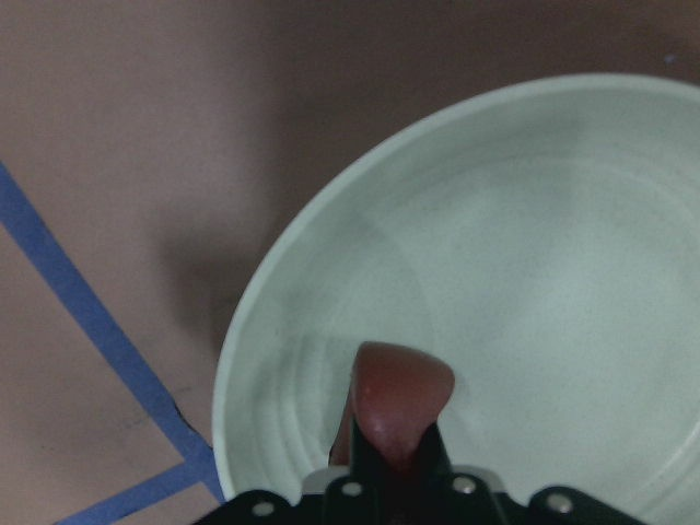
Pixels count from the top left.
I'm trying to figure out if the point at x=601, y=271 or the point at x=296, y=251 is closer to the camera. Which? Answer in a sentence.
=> The point at x=296, y=251 is closer.
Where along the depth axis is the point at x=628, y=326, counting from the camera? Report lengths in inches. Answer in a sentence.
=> The depth is 6.6 in.
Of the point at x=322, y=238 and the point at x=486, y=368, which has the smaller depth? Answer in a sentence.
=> Pretty sure it's the point at x=322, y=238.
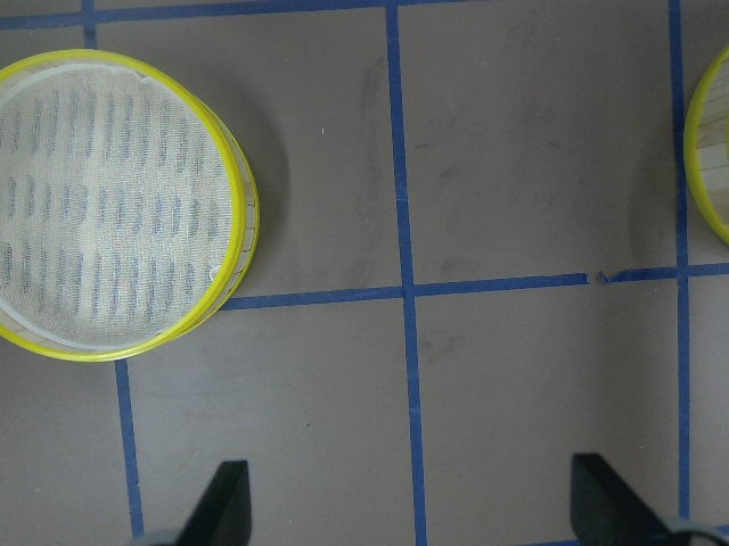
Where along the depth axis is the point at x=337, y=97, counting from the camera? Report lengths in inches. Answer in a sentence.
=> The depth is 16.8 in.
